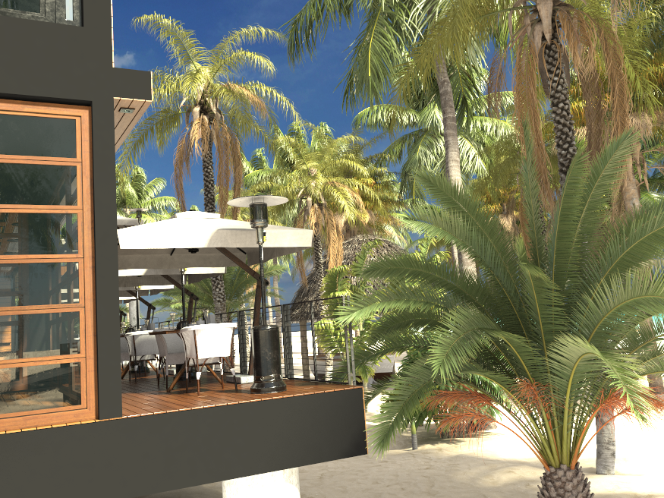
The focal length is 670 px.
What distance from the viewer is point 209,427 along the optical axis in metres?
6.48

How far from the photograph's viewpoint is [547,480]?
7.87 metres

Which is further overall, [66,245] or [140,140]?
[140,140]

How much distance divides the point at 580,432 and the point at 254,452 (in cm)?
379

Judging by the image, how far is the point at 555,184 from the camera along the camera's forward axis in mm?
24656

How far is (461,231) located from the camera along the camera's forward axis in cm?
759

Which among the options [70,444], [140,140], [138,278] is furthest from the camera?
[140,140]

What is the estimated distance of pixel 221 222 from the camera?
28.0 ft

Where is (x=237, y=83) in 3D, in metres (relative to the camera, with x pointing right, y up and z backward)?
(-3.25, 5.67, -23.01)

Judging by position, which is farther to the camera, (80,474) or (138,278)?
(138,278)

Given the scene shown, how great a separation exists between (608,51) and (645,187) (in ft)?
87.3

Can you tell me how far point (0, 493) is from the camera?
5.63m

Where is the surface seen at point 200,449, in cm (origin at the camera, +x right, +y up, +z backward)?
(-124, -188, -642)

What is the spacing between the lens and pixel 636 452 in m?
11.2

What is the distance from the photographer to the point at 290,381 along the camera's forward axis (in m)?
8.63

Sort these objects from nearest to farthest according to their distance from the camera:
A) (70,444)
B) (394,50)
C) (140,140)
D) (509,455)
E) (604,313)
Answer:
1. (70,444)
2. (604,313)
3. (509,455)
4. (394,50)
5. (140,140)

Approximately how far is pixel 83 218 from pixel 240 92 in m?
16.4

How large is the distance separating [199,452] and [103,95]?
350cm

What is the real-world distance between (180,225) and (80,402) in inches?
104

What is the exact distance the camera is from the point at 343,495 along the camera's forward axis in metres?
9.96

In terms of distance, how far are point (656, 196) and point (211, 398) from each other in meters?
27.8

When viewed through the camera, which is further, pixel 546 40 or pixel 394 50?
pixel 394 50

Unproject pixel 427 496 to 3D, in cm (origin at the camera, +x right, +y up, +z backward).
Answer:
(131, -339, -931)
